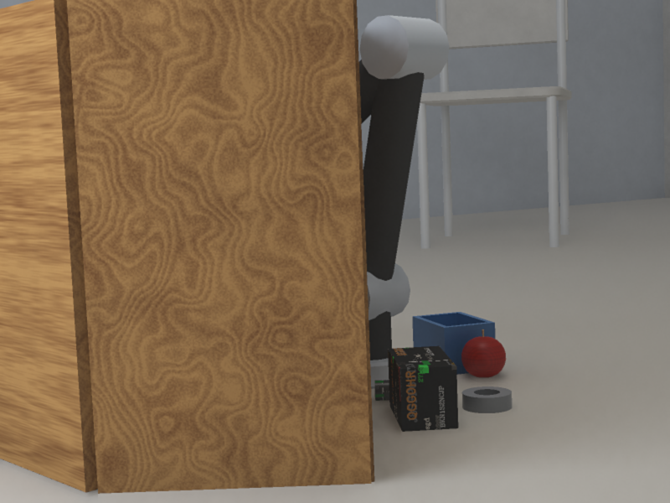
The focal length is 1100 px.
From the viewpoint of this photo, the box located at (423, 388) is 125.0 cm away.
Looking at pixel (373, 321) and pixel (243, 90), what sits nearer the lens is pixel (243, 90).
Straight-line distance, pixel (391, 469) to the box located at (423, 388): 15.6 cm.
Of the pair pixel (481, 324) and pixel (391, 469), the one farther out is pixel (481, 324).
